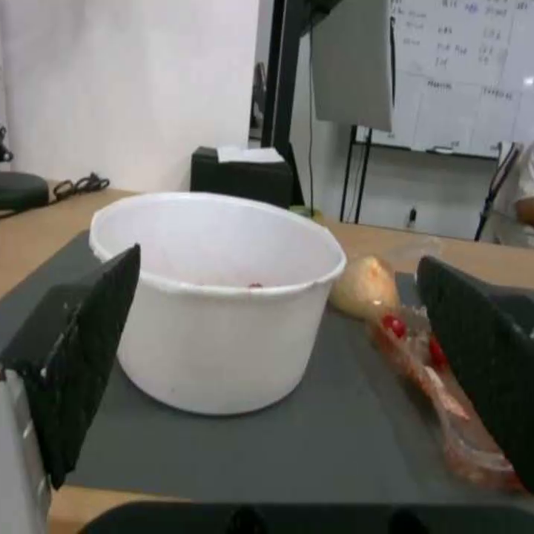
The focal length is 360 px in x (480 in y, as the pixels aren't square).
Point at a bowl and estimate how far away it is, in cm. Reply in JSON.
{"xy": [220, 297], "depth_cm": 22.0}
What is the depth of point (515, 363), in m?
0.076
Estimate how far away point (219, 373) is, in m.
0.248
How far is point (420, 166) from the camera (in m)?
2.800
